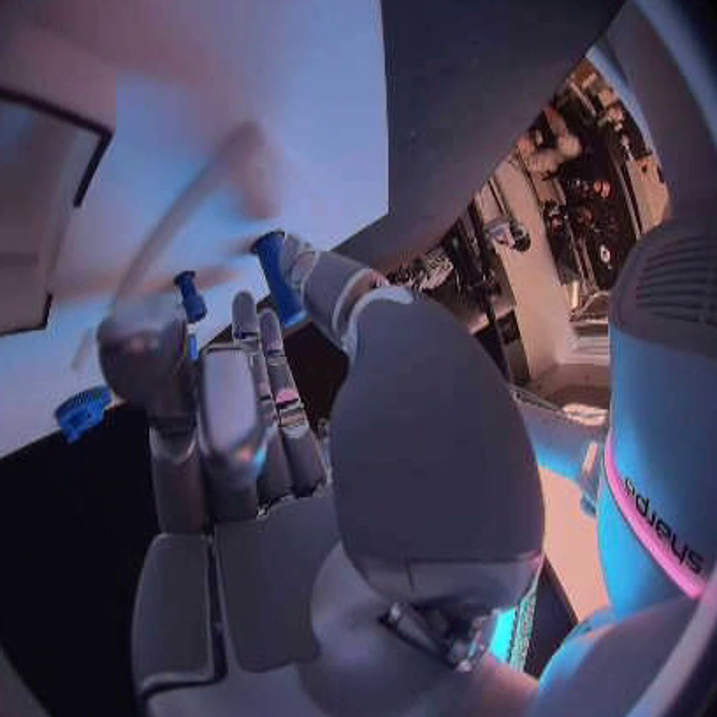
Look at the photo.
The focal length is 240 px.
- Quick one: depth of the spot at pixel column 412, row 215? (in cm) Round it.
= 26
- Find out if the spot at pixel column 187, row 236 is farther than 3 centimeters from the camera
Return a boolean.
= True
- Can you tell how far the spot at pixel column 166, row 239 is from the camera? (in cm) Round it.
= 7
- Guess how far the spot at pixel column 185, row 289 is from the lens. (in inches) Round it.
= 4
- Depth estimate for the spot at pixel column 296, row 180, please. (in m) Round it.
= 0.10
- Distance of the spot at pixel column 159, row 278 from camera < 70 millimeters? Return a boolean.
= False
